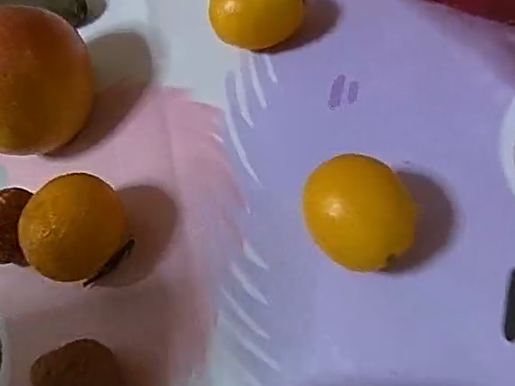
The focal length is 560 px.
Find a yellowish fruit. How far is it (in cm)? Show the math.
Pixel: (359, 214)
Edge pixels: (321, 164), (394, 257)
Size in pixels = sqrt((394 - 321)^2 + (257 - 164)^2) = 118 px
Physical size: about 3.3 cm
Depth = focal length * physical size / size in pixels = 560 * 3.3 / 118 = 15.7 cm
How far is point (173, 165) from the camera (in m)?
0.209
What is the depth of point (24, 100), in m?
0.204
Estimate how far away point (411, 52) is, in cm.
18.1
